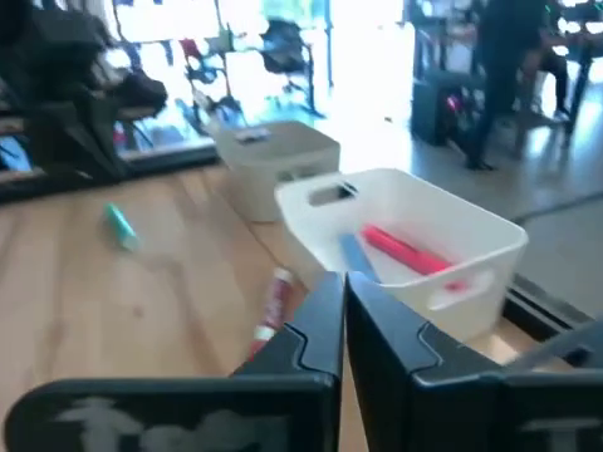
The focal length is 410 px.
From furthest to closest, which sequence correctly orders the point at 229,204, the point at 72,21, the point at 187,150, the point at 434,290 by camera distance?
the point at 187,150 → the point at 229,204 → the point at 72,21 → the point at 434,290

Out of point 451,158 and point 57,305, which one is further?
point 451,158

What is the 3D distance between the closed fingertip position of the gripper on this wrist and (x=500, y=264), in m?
0.206

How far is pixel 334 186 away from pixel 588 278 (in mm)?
1720

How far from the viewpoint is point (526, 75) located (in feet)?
9.817

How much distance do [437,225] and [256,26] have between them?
448.2 cm

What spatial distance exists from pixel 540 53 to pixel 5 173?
11.176 ft

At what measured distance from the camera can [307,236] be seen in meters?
0.426

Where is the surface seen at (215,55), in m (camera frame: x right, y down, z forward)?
(-0.854, -1.692, 4.075)

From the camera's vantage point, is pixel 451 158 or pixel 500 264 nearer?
pixel 500 264

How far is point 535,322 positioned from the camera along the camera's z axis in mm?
307

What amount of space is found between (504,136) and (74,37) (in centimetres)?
362.1

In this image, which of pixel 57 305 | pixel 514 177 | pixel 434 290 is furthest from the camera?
pixel 514 177

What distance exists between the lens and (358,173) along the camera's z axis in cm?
43.5

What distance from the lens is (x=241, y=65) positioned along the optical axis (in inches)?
172.47

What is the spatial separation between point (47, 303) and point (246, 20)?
14.520 ft

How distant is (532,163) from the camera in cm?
289.8

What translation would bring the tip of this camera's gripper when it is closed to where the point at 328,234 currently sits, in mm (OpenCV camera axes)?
(16, -9, 329)

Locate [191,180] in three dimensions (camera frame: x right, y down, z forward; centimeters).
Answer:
(-17.9, -7.5, 67.4)

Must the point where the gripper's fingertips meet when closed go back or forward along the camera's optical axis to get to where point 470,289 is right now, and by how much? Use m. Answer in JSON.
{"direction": "forward", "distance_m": 0.169}

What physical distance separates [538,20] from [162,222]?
3413mm

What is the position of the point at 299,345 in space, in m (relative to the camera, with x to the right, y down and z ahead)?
(0.000, 0.020, 0.067)

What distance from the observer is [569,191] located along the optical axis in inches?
96.15

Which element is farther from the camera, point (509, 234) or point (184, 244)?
point (184, 244)

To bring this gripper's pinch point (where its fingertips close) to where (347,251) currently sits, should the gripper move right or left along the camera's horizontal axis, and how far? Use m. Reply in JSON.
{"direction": "right", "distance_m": 0.034}

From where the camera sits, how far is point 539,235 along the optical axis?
199.3 cm

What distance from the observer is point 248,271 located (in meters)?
0.424
